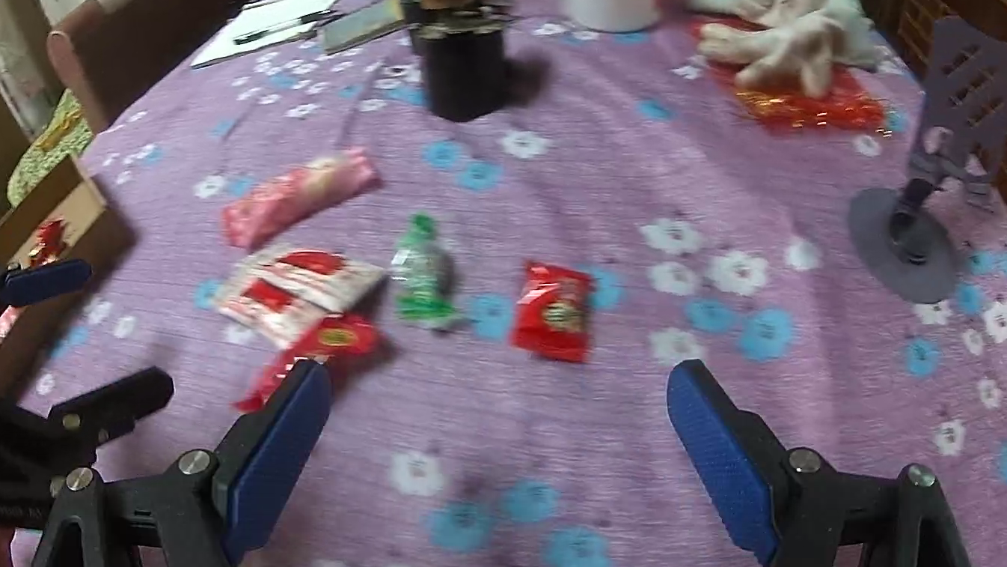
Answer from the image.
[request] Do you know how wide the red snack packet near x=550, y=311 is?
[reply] about 28 mm
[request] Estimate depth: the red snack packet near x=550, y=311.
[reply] about 177 mm
